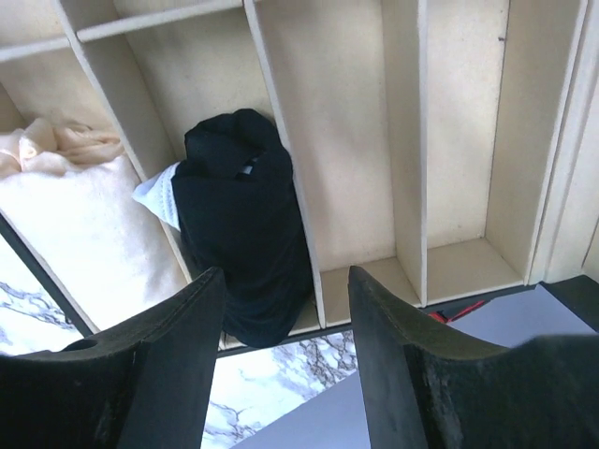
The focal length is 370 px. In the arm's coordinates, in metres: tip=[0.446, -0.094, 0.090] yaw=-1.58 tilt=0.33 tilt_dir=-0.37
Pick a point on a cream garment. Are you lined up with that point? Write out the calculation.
Cream garment: at (69, 180)
Going straight down, the gripper lands at: (283, 248)
Offset right in the picture ≈ -0.079 m
Offset up in the picture ≈ 0.038 m
Picture right, in the arm's axes = (cos(yaw), sin(yaw)) = (cos(-1.58), sin(-1.58)) = (-0.009, -1.000)
Picture up, in the arm's axes = (-sin(yaw), cos(yaw)) = (1.000, -0.009)
Move = offset right × picture right + offset up × picture up = -0.079 × (-0.009, -1.000) + 0.038 × (1.000, -0.009) = (0.039, 0.079) m
Target = tip + move = (0.446, -0.094) + (0.039, 0.079) = (0.485, -0.015) m
Length of the move = √(0.039² + 0.079²) = 0.088 m
Lined up (within 0.02 m)? 0.088 ≥ 0.02, so no
